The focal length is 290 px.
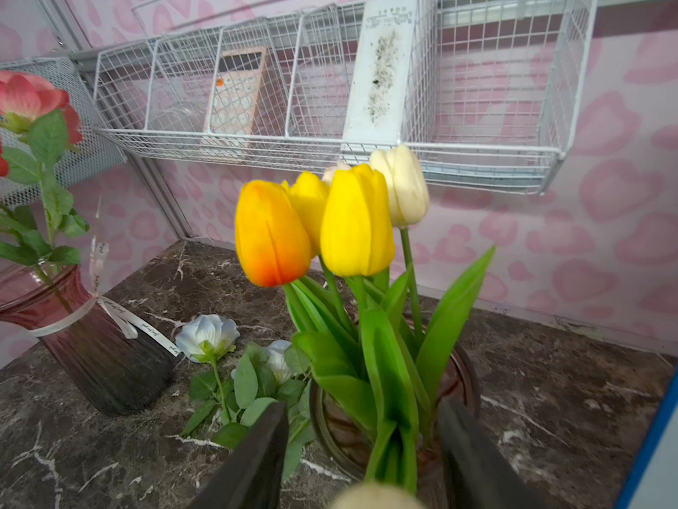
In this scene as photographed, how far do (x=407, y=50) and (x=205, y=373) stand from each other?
48.3cm

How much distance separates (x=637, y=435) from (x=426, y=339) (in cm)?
33.3

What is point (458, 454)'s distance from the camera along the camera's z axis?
0.073 m

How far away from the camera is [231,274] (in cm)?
64.9

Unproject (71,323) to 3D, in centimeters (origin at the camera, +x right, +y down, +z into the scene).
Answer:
(-31.1, 7.6, 35.4)

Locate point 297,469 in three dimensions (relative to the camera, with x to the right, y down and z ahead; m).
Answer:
(-0.048, 0.235, 0.337)

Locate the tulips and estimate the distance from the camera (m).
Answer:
[354,220], 0.110 m

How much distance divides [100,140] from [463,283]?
70.5 cm

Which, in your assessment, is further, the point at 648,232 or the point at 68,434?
the point at 68,434

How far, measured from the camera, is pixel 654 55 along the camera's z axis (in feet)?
0.797

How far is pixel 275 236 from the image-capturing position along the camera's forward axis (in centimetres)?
11.9

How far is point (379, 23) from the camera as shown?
0.264 metres

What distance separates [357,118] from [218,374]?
1.337ft

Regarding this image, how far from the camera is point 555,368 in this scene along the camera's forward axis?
359 mm

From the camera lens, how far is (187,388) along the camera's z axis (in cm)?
45.2

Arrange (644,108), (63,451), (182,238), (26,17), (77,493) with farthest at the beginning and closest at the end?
(182,238), (26,17), (63,451), (77,493), (644,108)

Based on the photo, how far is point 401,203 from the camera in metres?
0.156

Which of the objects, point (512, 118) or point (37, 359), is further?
point (37, 359)
